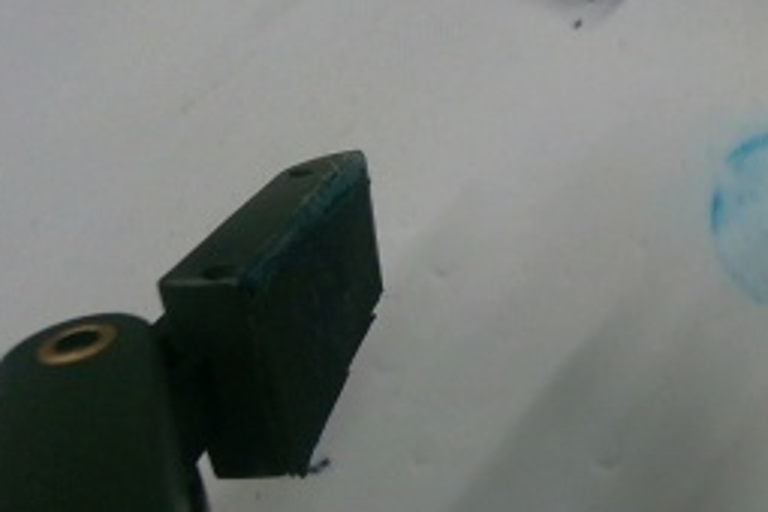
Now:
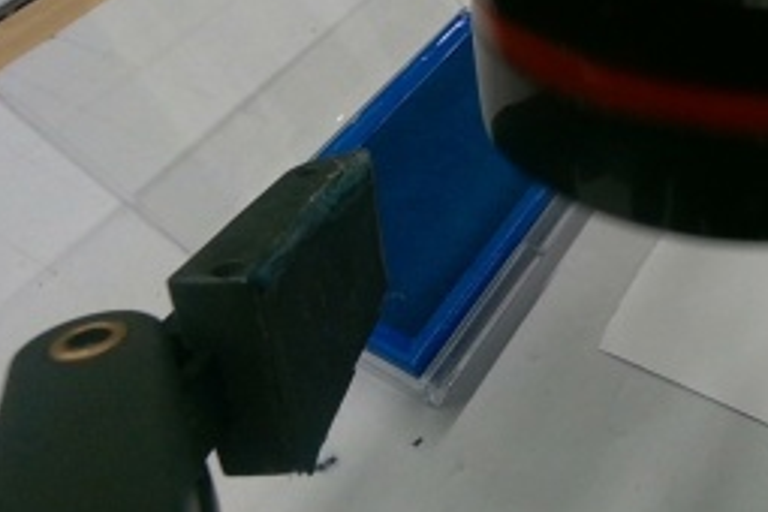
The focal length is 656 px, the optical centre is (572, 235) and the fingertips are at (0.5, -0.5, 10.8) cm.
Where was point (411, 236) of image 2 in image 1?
out of view
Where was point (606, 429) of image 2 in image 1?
[765, 20]
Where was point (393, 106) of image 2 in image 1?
out of view
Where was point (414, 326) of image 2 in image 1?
out of view
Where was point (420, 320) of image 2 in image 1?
out of view
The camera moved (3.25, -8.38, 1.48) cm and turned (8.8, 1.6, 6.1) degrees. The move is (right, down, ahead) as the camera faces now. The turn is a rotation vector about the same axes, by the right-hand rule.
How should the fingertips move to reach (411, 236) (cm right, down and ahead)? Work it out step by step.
Match in image 1: out of view, so can't triangulate
Estimated depth ≈ 19.7 cm
Right of the camera = (x − centre x) × depth ÷ focal length = (411 − 572) × 19.7 ÷ 656 = -4.8 cm
Down from the camera = (y − centre y) × depth ÷ focal length = (236 − 235) × 19.7 ÷ 656 = 0.0 cm
Offset = (right, down, depth) − fingertips = (-4.8, 0.0, 19.7) − (0.5, -0.5, 10.8) = (-5.3, 0.5, 8.9) cm
Between the fingers? no
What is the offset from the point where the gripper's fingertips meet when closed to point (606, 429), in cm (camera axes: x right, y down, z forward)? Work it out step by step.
Match in image 1: (765, 20)
Lens distortion: small
Corrected for the turn = (765, 20) rotated by (-8.8, -1.6, -6.1) degrees = (721, 111)
Disparity in y = 111 − 429 = -318 px
Pixels from centre = 111 − 235 = -124 px
Depth = (focal length × move down − pixels from centre × move ahead) ÷ disparity = (656 × (-8.38) − (-124) × 1.48) ÷ (-318) = (-5497.28 − (-183.52)) ÷ (-318) = -5313.76 ÷ (-318) = 16.7 cm
Right of the camera = (x − centre x) × depth ÷ focal length = (606 − 572) × 16.7 ÷ 656 = 0.9 cm
Down from the camera = (y − centre y) × depth ÷ focal length = (429 − 235) × 16.7 ÷ 656 = 4.9 cm
Offset = (right, down, depth) − fingertips = (0.9, 4.9, 16.7) − (0.5, -0.5, 10.8) = (0.4, 5.4, 5.9) cm
Between the fingers? no
